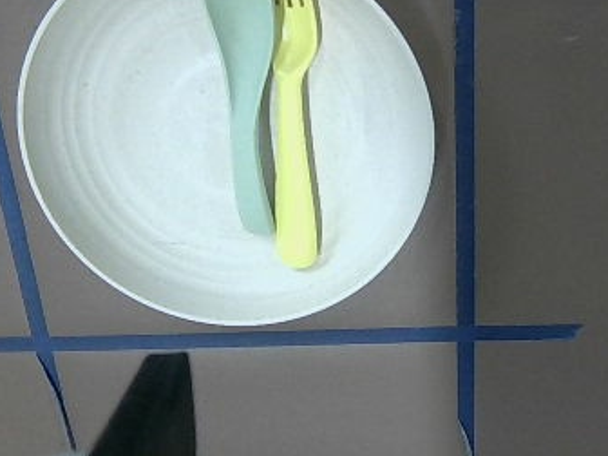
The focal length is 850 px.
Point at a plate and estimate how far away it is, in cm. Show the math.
Position in the image: (122, 82)
Edges: (19, 128), (433, 128)
Span in pixels = 433 - 19 = 414 px
Physical span ~ 19.9 cm
Distance from the camera = focal length * physical span / span in pixels = 850 * 19.9 / 414 = 40.9 cm
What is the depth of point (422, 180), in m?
0.412
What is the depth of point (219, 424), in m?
0.496
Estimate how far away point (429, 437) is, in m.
0.493
